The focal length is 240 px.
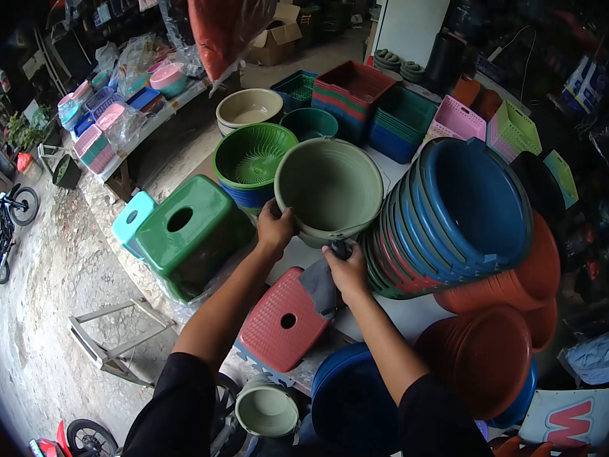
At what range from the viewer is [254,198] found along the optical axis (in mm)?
813

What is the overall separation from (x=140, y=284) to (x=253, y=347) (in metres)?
1.270

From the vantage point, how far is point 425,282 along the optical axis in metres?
0.457

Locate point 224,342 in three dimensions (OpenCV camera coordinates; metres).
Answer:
(-0.124, 0.173, 0.313)

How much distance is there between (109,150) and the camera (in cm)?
119.7

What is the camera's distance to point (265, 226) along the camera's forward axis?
44.8cm

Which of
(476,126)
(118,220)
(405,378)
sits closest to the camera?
(405,378)

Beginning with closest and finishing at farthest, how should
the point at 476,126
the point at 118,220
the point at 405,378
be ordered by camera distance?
the point at 405,378, the point at 118,220, the point at 476,126

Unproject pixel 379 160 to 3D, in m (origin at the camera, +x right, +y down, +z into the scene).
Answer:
(0.410, -0.372, 1.203)

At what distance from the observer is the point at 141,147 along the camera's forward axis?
165.6 centimetres

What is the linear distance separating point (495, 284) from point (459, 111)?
96.1 cm

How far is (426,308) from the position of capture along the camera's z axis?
860mm

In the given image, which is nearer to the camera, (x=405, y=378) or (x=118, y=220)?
(x=405, y=378)

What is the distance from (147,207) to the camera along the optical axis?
0.798m

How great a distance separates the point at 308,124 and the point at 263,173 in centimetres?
38.7

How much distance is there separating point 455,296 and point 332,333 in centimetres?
47.2

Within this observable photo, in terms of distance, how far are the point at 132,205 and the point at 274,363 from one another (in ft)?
2.766

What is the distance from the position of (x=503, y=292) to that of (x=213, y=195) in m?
0.754

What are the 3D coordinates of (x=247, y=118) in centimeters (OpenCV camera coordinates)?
(-30.0, -56.9, 109.7)

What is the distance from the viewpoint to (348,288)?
39.1 cm

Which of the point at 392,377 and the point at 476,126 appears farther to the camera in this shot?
the point at 476,126

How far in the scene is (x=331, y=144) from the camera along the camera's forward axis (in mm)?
551
